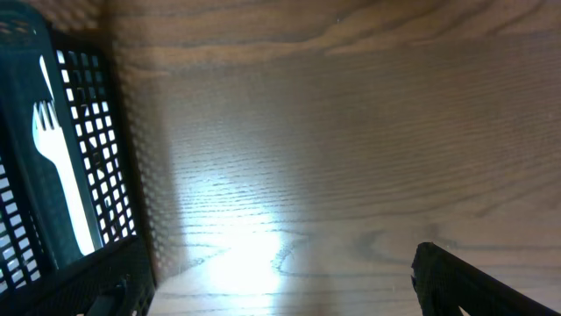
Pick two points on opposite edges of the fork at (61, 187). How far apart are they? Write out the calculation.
Actual span ≈ 14.6 cm
Edge pixels: (39, 104), (79, 250)
Apparent span = sqrt((79 - 39)^2 + (250 - 104)^2) = 151 px
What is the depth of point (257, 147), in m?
0.273
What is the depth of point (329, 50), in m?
0.250
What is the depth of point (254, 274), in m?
0.311
